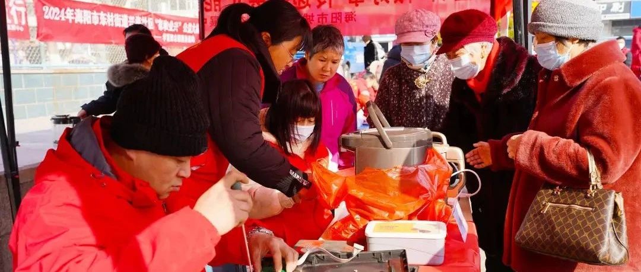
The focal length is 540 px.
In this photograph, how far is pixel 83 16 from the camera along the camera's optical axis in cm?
518

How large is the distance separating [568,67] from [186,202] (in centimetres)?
148

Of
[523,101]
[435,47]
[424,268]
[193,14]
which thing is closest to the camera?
[424,268]

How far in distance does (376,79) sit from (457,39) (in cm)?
552

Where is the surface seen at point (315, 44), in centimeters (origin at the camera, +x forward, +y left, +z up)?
(331, 3, 56)

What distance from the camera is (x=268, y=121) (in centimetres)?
248

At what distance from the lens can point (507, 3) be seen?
3.81 meters

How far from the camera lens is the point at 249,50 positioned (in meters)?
2.02

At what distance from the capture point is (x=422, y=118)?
129 inches

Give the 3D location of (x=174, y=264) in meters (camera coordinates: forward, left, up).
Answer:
(1.03, 0.28, -0.24)

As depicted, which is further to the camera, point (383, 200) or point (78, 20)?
point (78, 20)

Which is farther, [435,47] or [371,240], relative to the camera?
[435,47]

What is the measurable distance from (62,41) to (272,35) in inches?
148

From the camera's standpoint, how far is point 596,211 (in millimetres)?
1867

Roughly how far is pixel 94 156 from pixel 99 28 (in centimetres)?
487

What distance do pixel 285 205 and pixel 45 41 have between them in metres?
3.94

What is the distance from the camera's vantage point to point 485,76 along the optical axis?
2.79m

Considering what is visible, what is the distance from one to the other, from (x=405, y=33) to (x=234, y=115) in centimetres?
167

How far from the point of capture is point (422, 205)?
192 centimetres

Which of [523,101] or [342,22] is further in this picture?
[342,22]

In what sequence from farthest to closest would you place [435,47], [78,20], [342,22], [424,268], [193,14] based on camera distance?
[193,14] → [78,20] → [342,22] → [435,47] → [424,268]

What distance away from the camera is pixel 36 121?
7.57 m

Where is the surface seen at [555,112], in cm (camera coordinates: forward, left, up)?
(210, -91, 9)
